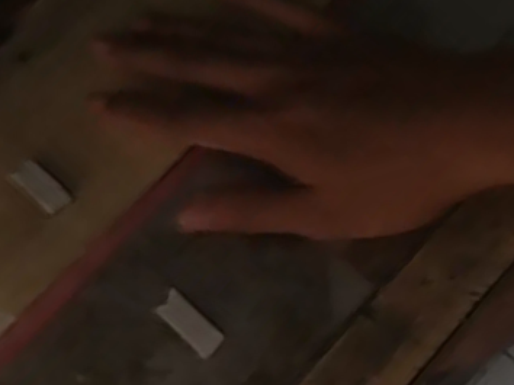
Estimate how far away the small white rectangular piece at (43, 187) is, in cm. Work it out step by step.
Endpoints: (17, 166), (63, 207)
Physical span ~ 2.7 cm
Span in pixels = sqrt((63 - 17)**2 + (207 - 166)**2) = 62 px
Focal length ~ 860 px
Depth = focal length * physical span / span in pixels = 860 * 2.7 / 62 = 37.5 cm
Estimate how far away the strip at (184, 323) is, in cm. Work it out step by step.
Endpoints: (166, 299), (216, 349)
Physical span ~ 2.9 cm
Span in pixels = sqrt((216 - 166)**2 + (349 - 299)**2) = 71 px
Depth = focal length * physical span / span in pixels = 860 * 2.9 / 71 = 35.1 cm
